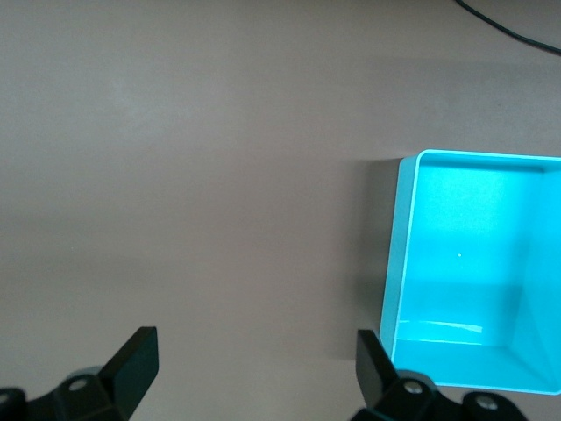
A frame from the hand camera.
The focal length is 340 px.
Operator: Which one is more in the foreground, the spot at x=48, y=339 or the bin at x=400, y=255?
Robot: the bin at x=400, y=255
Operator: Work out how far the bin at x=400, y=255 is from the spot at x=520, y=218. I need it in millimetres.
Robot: approximately 226 millimeters
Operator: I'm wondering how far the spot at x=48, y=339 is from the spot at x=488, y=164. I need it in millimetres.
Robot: approximately 781 millimeters
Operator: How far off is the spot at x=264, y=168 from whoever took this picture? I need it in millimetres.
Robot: approximately 524 millimeters
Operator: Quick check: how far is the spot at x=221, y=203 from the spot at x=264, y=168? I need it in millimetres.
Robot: approximately 88 millimeters
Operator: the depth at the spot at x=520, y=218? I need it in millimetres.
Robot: approximately 522 millimeters
